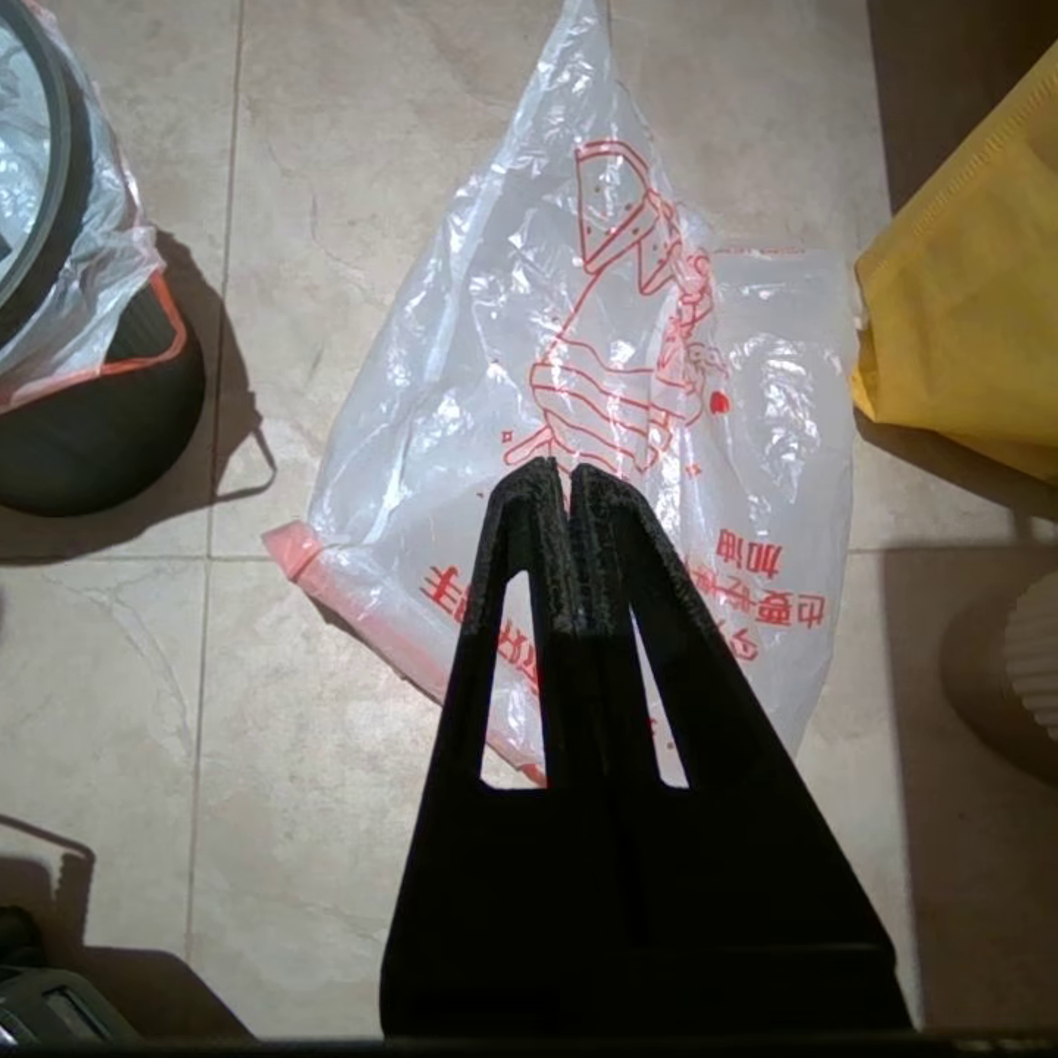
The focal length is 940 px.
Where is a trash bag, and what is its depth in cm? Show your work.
Position in the image: (622, 347)
Edge pixels: (401, 288), (847, 529)
Size in pixels = √((847 − 401)² + (529 − 288)²) = 507 px
Physical size ≈ 32.7 cm
Depth = focal length × physical size ÷ size in pixels = 940 × 32.7 ÷ 507 = 60.6 cm
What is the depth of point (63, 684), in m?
0.660
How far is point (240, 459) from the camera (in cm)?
69.2
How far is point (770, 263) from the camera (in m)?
0.632
